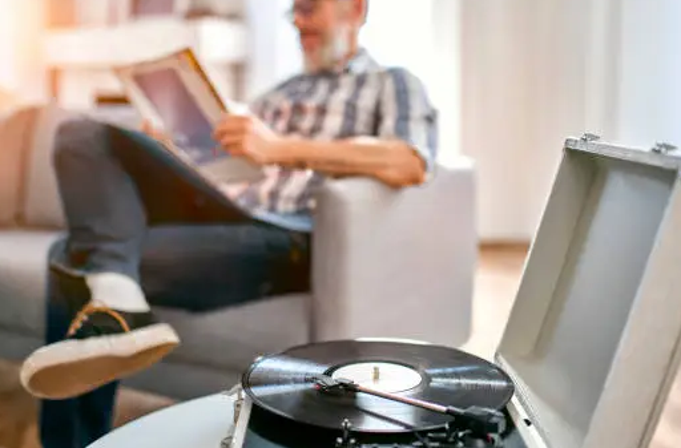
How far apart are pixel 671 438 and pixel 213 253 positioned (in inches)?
37.9

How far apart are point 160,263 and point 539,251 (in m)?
0.80

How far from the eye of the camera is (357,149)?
157cm

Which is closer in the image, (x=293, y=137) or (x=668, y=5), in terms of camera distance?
(x=293, y=137)

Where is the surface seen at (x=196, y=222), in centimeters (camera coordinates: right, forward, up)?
(-26, 159, 0)

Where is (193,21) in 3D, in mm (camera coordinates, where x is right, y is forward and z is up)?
(-645, 3878, 887)

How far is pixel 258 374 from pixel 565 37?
3.10 m

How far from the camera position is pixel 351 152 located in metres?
1.57

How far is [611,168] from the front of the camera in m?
0.80

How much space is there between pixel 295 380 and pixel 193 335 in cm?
82

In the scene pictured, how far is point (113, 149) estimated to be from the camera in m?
1.49

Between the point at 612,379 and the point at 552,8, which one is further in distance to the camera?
the point at 552,8

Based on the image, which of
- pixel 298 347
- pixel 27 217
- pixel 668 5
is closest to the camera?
pixel 298 347

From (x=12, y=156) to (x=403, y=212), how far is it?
1.18 m

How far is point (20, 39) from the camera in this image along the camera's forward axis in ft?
14.2

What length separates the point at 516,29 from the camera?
3700 mm

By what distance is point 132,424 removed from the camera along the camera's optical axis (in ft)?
3.01

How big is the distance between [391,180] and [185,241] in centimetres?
38

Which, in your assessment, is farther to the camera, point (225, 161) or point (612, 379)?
point (225, 161)

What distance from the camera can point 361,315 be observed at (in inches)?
59.7

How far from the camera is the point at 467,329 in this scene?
187 cm

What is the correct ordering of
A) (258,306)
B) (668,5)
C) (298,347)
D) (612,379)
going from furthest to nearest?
(668,5), (258,306), (298,347), (612,379)

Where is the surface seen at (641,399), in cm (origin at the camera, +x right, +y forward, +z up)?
(21, 62, -12)
